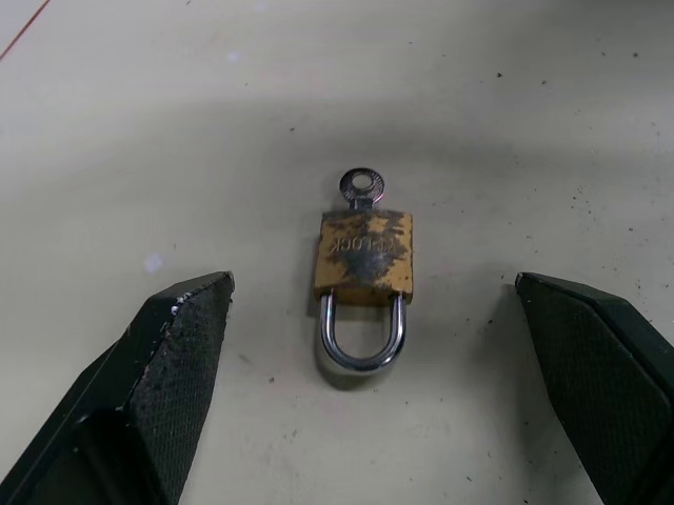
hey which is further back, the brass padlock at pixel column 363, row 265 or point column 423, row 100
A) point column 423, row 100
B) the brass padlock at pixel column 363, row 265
A) point column 423, row 100
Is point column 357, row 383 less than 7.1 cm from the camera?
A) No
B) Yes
A) No
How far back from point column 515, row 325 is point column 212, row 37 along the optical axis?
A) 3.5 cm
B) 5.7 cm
B) 5.7 cm
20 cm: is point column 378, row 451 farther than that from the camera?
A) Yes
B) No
B) No
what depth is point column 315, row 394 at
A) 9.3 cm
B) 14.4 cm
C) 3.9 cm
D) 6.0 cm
A) 9.3 cm
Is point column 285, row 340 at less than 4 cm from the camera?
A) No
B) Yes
A) No
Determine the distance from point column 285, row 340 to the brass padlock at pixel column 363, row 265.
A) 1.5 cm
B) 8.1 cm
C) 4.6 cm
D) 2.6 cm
D) 2.6 cm
